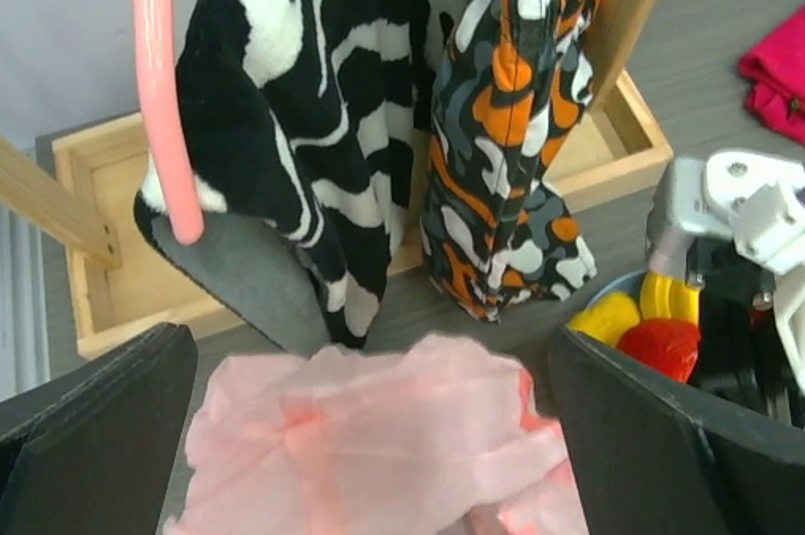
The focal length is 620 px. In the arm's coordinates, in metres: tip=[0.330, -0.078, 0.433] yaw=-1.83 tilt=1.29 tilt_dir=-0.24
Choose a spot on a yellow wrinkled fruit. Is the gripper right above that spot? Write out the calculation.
Yellow wrinkled fruit: at (614, 314)
Going straight down, the gripper lands at: (419, 476)
Error right in the picture ~ 0.165 m
Error up in the picture ~ 0.119 m
Picture right, in the arm's axes = (cos(yaw), sin(yaw)) = (cos(-1.83), sin(-1.83)) = (-0.256, -0.967)
Picture up, in the arm's axes = (-sin(yaw), cos(yaw)) = (0.967, -0.256)
Move = error right * picture right + error up * picture up = 0.165 * (-0.256, -0.967) + 0.119 * (0.967, -0.256) = (0.073, -0.190) m
Goal = tip + move = (0.330, -0.078) + (0.073, -0.190) = (0.403, -0.268) m
Distance to move = sqrt(0.073**2 + (-0.190)**2) = 0.204 m
Lined up (within 0.02 m)? 0.204 >= 0.02, so no
